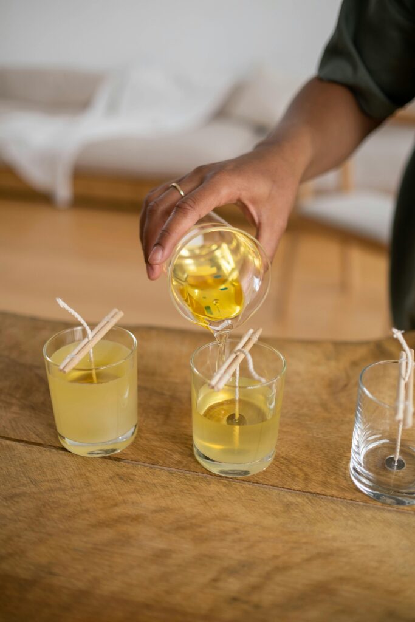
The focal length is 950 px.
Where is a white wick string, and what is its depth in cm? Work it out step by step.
Position in the image: (80, 321)
Opposite edges: (61, 298), (95, 365)
Size in pixels = sqrt((95 - 61)^2 + (365 - 298)^2) = 75 px
Real size: about 5.8 cm
Distance = focal length * real size / size in pixels = 950 * 5.8 / 75 = 73.5 cm
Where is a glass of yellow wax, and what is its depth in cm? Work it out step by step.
Position in the image: (239, 417)
Opposite edges: (230, 475), (237, 340)
Size in pixels = sqrt((237 - 230)^2 + (475 - 340)^2) = 135 px
Real size: about 10.0 cm
Distance = focal length * real size / size in pixels = 950 * 10.0 / 135 = 70.4 cm
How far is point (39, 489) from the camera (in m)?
0.683
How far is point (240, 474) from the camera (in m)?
0.702
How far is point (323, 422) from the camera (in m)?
0.758
